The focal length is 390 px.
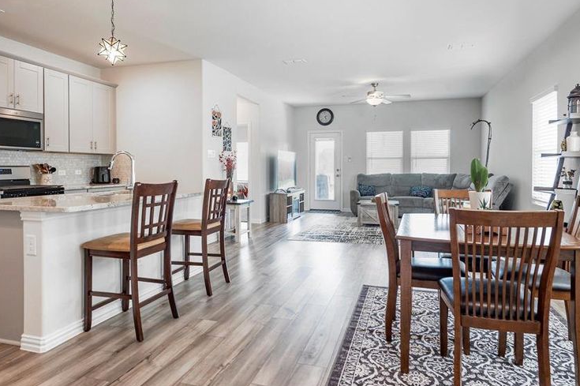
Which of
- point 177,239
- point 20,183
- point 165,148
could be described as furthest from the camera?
point 165,148

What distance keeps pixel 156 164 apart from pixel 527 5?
16.3ft

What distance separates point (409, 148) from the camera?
9.86 m

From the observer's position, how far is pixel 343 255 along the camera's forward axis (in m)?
5.22

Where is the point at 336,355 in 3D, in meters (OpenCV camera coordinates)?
(0.28, 1.00, 2.47)

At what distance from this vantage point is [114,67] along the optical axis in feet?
19.6

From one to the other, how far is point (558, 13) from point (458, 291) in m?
3.75

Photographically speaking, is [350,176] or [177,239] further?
[350,176]

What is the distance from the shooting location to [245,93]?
23.4ft

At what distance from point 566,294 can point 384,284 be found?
6.28ft

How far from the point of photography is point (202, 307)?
10.7ft

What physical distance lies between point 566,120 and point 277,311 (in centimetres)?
344

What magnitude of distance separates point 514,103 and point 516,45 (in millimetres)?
1522

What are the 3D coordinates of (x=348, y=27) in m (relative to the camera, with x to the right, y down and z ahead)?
(0.65, -1.87, 4.39)

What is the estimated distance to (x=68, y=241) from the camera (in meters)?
2.61

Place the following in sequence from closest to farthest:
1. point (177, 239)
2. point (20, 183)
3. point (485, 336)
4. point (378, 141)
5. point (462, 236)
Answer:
point (462, 236), point (485, 336), point (177, 239), point (20, 183), point (378, 141)

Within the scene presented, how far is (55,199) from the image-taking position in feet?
9.72

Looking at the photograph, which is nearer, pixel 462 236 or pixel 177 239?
pixel 462 236

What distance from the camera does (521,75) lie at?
6.07 metres

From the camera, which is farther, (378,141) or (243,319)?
(378,141)

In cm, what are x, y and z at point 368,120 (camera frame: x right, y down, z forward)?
(199, -187, 1012)

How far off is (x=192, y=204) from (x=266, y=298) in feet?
4.48

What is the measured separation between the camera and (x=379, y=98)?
7.10m
